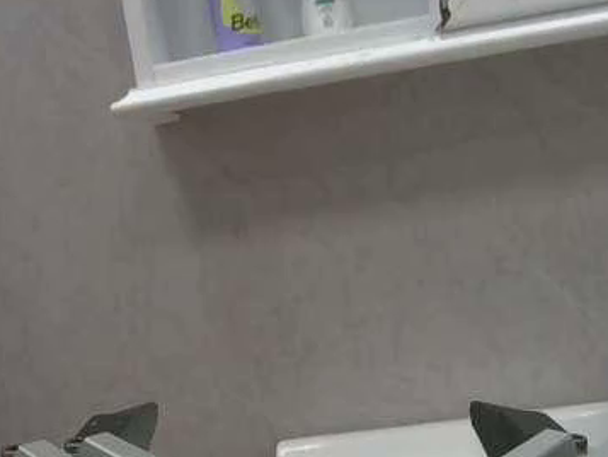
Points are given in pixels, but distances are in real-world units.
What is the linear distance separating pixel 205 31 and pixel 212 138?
111 mm

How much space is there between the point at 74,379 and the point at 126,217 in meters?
0.199

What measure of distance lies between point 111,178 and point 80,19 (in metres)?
0.171

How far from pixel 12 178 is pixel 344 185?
0.368 metres

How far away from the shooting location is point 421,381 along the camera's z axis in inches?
28.32

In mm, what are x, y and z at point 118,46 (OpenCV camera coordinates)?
(-195, -190, 703)

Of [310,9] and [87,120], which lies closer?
[310,9]

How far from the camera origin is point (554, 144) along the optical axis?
689 mm

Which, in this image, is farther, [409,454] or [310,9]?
[409,454]

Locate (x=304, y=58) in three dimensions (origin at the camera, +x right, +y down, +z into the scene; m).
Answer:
(-0.001, -0.149, 0.597)

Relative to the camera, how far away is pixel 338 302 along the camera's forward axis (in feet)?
2.353

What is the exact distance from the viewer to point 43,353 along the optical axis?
29.42 inches

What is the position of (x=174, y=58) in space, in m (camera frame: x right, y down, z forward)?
(-0.135, -0.175, 0.695)

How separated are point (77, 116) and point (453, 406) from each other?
516mm

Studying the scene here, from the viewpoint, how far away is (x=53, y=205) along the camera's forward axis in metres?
0.732

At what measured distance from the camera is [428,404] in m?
0.721

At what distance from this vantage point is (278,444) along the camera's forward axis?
0.736 metres

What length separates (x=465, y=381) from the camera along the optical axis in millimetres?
716

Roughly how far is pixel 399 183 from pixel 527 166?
13.0 centimetres

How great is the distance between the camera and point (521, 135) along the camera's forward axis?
690mm
